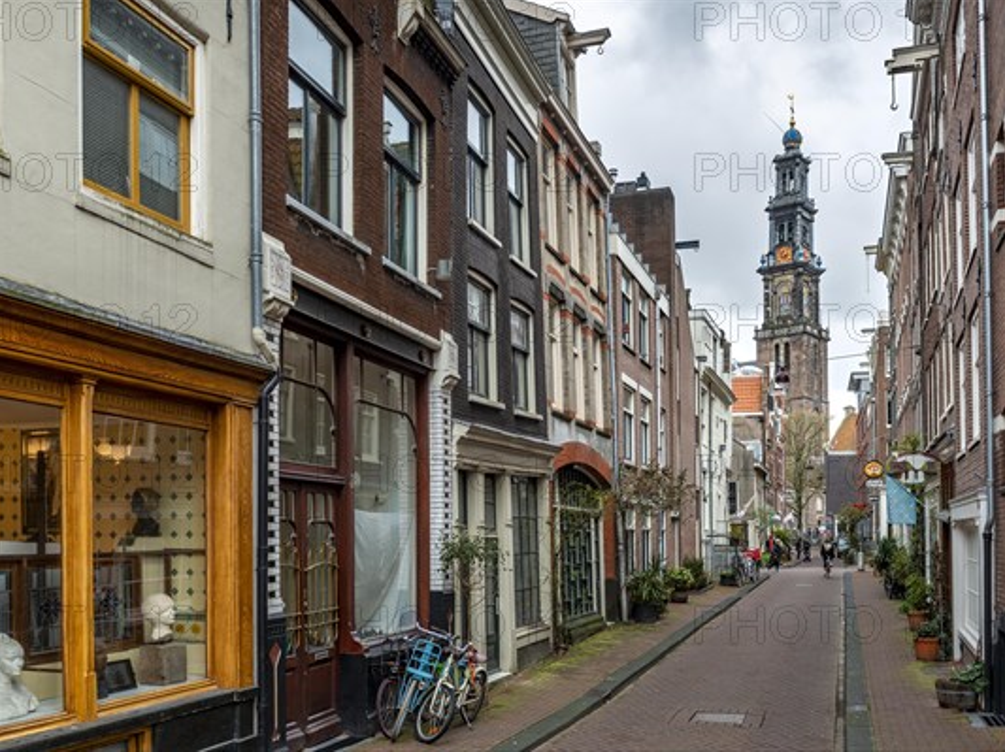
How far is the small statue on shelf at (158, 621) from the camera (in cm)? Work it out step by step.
Edges: (158, 592), (158, 642)
Real span ≈ 36.5 cm
Span in pixels = 642 − 592 = 50 px
Focal length ≈ 1270 px
Depth = focal length × real span / span in pixels = 1270 × 36.5 / 50 = 927.1 cm
